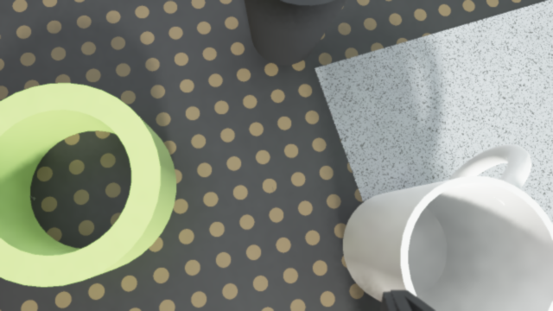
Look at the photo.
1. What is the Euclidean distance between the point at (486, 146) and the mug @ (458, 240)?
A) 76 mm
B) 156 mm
A
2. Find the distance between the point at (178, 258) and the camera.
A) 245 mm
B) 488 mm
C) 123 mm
A
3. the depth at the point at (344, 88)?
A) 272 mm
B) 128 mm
A
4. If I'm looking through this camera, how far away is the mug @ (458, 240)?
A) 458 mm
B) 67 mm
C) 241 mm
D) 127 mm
C
